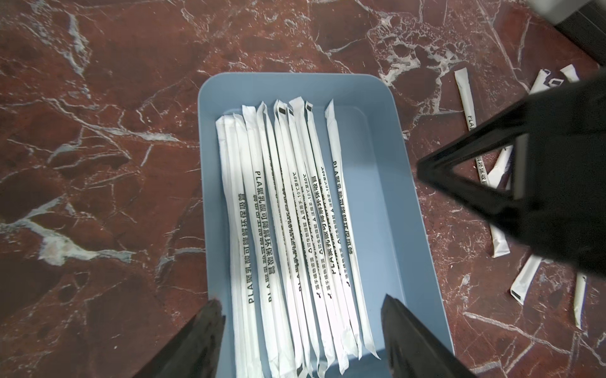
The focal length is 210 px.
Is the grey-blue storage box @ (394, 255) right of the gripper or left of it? right
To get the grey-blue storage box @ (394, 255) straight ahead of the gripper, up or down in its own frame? down
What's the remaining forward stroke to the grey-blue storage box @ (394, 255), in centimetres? about 10.5 cm
